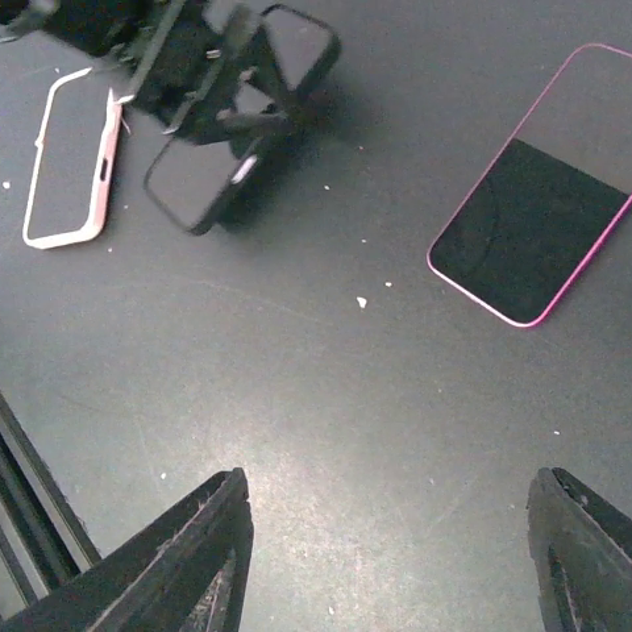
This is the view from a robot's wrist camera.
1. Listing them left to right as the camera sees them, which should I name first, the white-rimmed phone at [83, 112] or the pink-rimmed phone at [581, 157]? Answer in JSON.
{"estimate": "the white-rimmed phone"}
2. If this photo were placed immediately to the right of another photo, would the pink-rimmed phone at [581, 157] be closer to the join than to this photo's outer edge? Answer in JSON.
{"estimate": "no"}
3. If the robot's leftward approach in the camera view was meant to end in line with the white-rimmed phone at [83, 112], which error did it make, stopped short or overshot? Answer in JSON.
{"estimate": "stopped short"}
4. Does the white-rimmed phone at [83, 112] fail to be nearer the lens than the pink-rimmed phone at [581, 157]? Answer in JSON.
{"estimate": "yes"}
